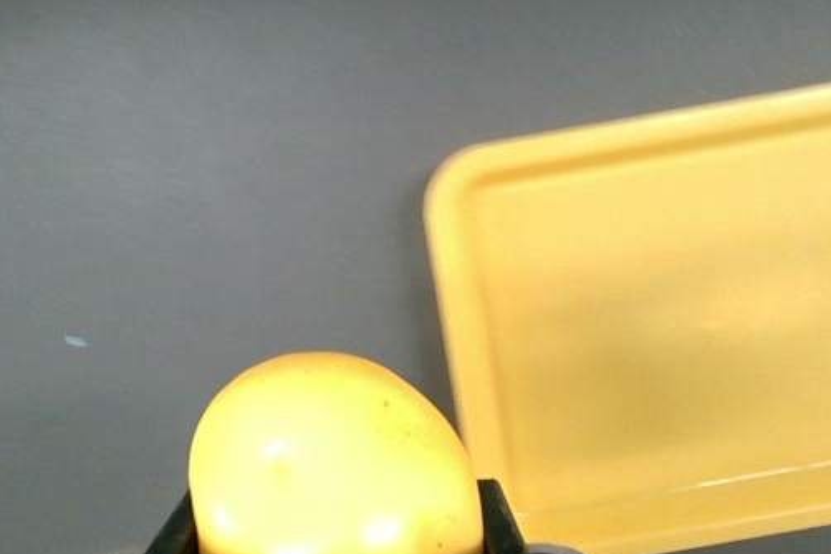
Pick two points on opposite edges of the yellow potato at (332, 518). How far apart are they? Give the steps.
Actual size ~ 5.9 cm
Endpoints: (196, 518), (480, 518)
Size in pixels = 480 - 196 = 284 px
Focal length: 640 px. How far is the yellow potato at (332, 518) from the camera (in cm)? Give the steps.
Depth = focal length * actual size / size in pixels = 640 * 5.9 / 284 = 13.3 cm
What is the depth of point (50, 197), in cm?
38.0
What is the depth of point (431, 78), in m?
0.372
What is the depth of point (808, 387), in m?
0.406
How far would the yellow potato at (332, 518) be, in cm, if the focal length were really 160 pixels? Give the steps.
Depth = focal length * actual size / size in pixels = 160 * 5.9 / 284 = 3.3 cm
